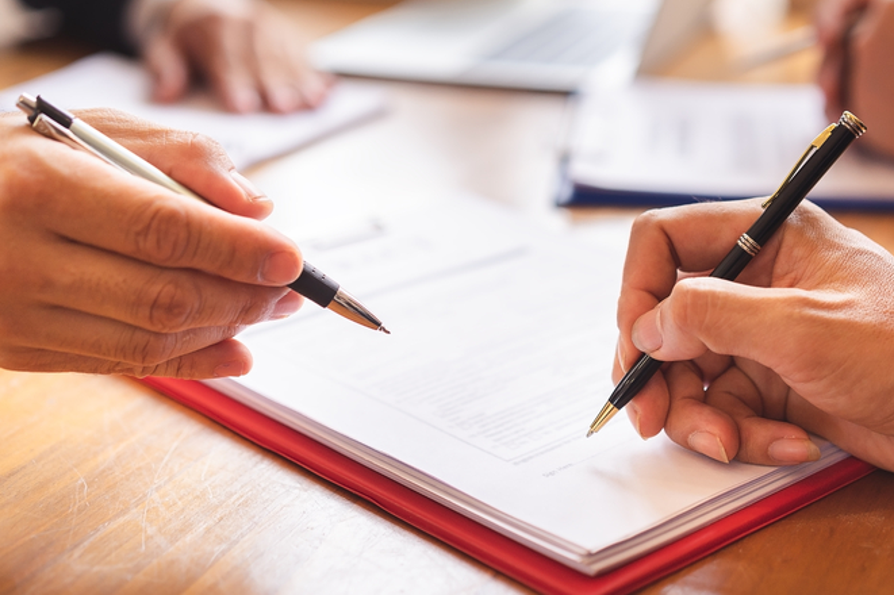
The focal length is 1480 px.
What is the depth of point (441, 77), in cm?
92.2
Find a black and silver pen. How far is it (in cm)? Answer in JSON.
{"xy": [148, 172], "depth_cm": 46.1}
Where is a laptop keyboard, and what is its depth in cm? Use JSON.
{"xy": [571, 38], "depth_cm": 102.4}
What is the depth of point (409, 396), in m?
0.504
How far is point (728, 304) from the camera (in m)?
0.462
